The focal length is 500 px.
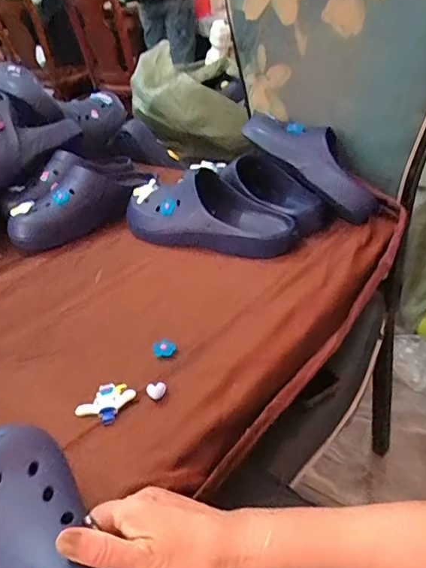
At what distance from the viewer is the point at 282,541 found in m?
0.33

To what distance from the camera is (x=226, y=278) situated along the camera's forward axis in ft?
2.18

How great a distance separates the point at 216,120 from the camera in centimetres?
129.4

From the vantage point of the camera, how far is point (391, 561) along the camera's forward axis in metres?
0.33

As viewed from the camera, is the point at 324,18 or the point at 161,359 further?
the point at 324,18

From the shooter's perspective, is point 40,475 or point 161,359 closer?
point 40,475

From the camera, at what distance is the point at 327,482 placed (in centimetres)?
107.6

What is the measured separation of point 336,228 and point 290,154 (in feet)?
0.43

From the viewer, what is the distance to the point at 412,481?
106.7 cm

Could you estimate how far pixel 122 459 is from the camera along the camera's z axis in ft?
1.45

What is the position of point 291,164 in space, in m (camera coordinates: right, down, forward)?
(0.122, -0.187, 0.778)

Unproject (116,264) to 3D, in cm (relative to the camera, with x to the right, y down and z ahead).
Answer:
(-14.3, -2.9, 73.0)

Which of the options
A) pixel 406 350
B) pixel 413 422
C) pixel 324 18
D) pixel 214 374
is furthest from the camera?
pixel 406 350

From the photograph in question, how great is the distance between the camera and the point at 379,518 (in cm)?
34.5

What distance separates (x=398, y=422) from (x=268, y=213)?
719mm

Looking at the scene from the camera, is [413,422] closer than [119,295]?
No

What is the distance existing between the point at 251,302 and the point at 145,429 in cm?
21.9

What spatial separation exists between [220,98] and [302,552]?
3.691ft

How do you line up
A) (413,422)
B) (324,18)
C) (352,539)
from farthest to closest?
1. (413,422)
2. (324,18)
3. (352,539)

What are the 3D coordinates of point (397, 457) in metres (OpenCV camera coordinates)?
(0.405, 0.381, 1.106)

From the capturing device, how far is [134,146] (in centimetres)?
112.5

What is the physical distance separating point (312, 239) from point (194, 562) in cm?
50.7

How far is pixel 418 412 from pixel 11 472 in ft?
3.64
